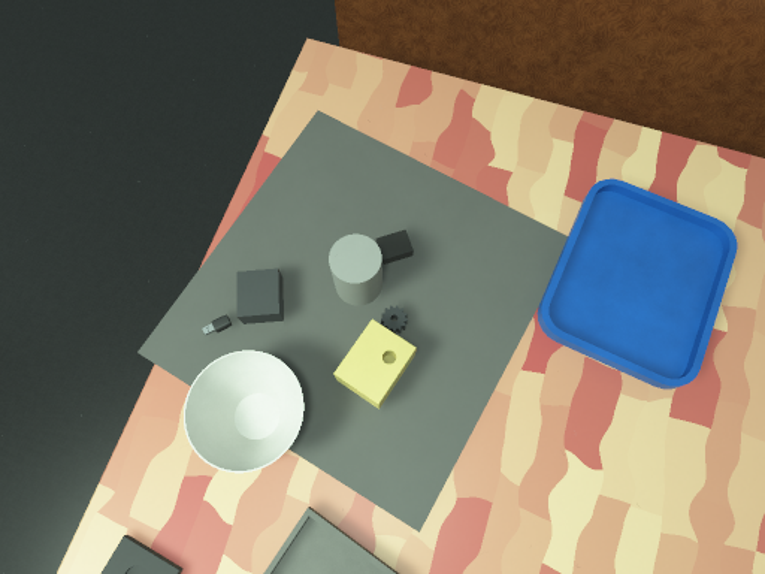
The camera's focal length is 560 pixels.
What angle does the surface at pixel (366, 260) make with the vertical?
about 90°

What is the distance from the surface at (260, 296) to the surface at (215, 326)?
about 0.060 meters

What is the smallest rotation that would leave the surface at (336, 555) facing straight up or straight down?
about 0°

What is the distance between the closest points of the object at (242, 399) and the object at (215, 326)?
about 0.061 meters

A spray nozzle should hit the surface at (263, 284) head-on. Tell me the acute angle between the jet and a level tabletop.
about 90°

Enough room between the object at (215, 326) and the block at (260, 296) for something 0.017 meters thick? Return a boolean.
false

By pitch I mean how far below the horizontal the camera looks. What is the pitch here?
about 71°

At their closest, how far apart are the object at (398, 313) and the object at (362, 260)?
about 0.019 meters

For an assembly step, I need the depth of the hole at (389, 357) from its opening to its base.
about 0.021 meters

